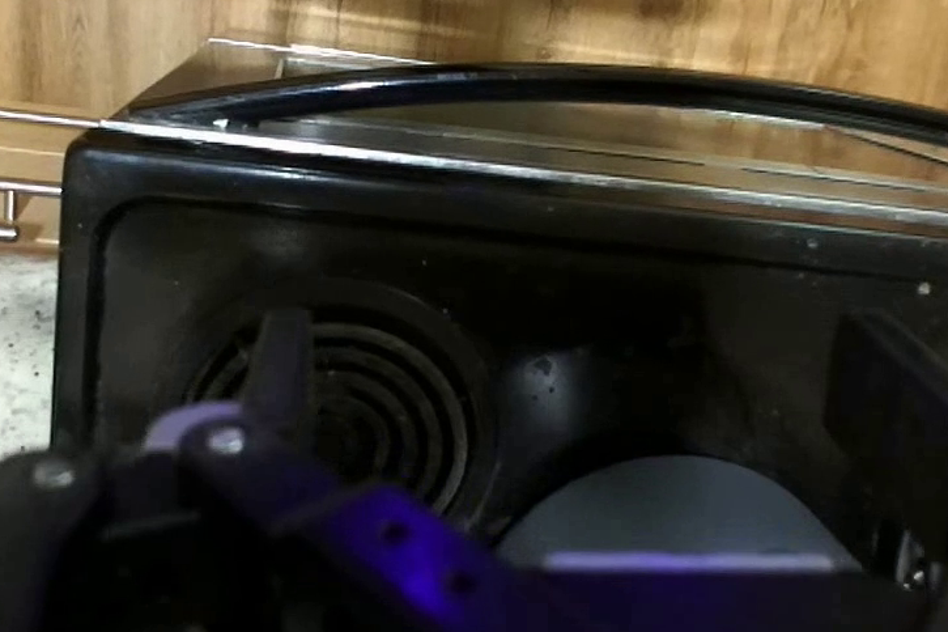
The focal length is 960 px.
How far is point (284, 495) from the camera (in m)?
0.10
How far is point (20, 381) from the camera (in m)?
0.55
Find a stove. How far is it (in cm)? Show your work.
Pixel: (574, 245)
Endpoints: (630, 459), (655, 71)
Apparent size = sqrt((655 - 630)^2 + (459 - 71)^2) = 389 px
Real size: about 22.6 cm
Depth = focal length * real size / apparent size = 960 * 22.6 / 389 = 55.8 cm
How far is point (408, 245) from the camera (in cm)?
50.1
